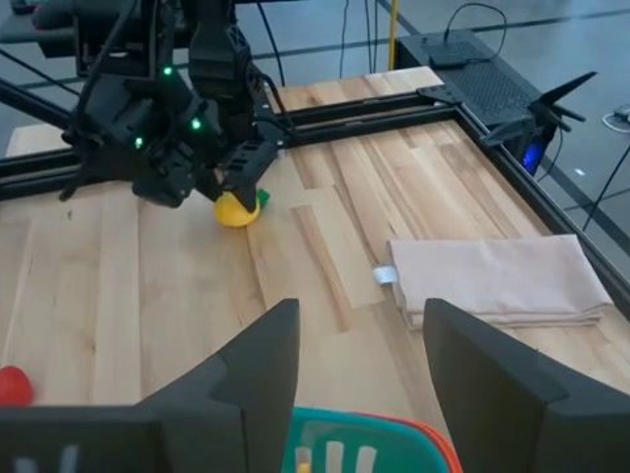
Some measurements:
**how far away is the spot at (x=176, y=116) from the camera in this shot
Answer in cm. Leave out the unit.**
42.5

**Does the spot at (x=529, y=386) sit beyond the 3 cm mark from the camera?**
Yes

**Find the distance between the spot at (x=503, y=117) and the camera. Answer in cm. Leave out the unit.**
102.4

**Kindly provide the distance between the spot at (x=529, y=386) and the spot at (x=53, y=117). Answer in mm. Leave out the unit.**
624

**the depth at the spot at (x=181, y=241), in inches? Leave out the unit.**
21.8

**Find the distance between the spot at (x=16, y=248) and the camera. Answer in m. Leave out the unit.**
0.550

